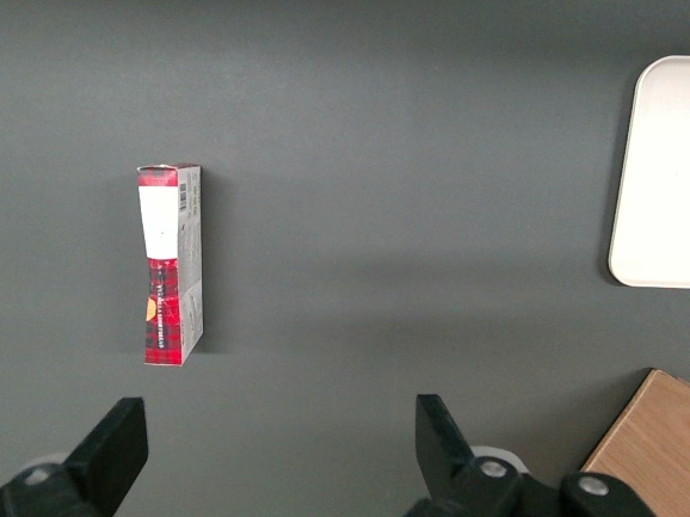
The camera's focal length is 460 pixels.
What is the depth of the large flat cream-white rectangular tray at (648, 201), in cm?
52.3
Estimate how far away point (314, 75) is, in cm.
50.3
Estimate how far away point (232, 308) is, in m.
0.556
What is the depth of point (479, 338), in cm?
56.6
